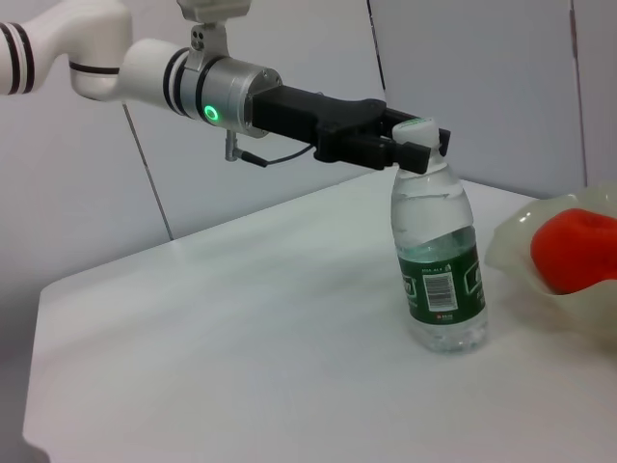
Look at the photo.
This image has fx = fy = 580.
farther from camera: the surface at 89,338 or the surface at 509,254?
surface at 89,338
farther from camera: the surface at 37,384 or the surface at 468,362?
surface at 37,384
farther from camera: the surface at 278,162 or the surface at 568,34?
surface at 278,162
